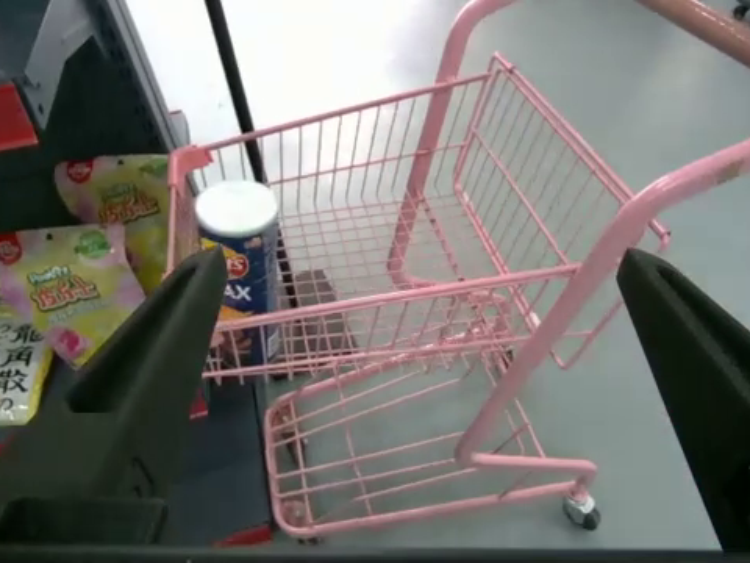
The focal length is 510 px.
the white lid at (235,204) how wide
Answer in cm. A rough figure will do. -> About 7 centimetres.
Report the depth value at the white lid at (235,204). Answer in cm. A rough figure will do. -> Estimated at 43 centimetres.
